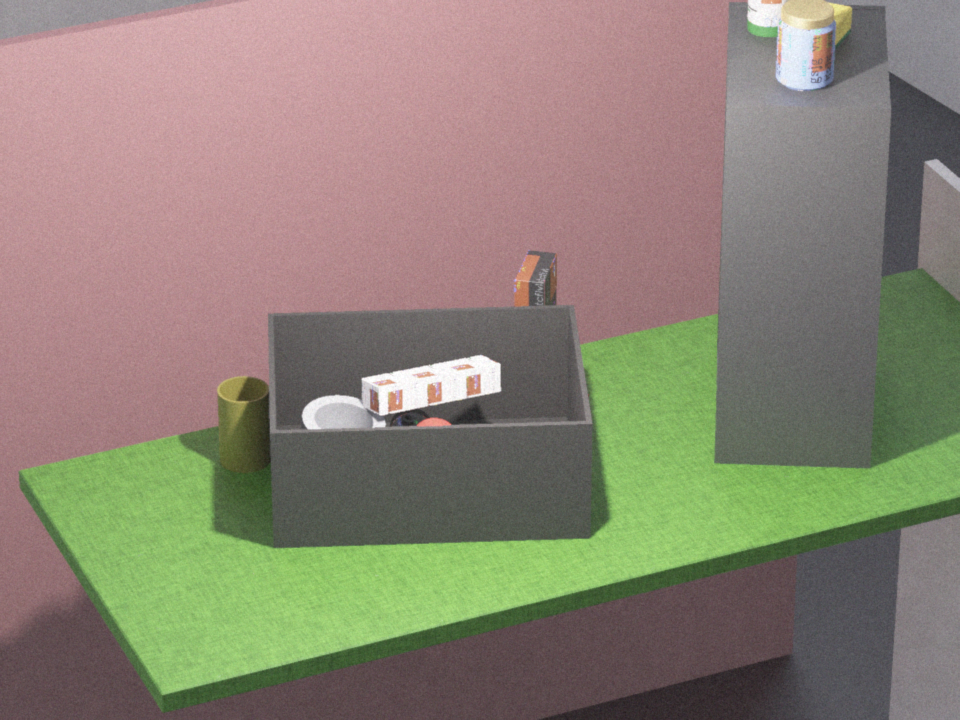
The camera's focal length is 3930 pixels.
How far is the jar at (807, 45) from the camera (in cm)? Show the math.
Actual span ≈ 7.0 cm
Edge pixels: (777, 44), (834, 46)
Span in the image = √((834 − 777)² + (46 − 44)²) = 57 px
Distance = focal length × actual span ÷ span in the image = 3930 × 7.0 ÷ 57 = 482.6 cm
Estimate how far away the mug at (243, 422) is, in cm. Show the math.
Actual span ≈ 12.5 cm
Edge pixels: (242, 376), (246, 472)
Span in the image = √((246 − 242)² + (472 − 376)²) = 96 px
Distance = focal length × actual span ÷ span in the image = 3930 × 12.5 ÷ 96 = 511.7 cm
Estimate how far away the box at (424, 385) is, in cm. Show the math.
Actual span ≈ 18.7 cm
Edge pixels: (362, 398), (499, 371)
Span in the image = √((499 − 362)² + (398 − 371)²) = 140 px
Distance = focal length × actual span ÷ span in the image = 3930 × 18.7 ÷ 140 = 524.9 cm
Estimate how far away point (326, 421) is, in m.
5.017
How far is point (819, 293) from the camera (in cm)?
498.0
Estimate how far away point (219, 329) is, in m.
5.565
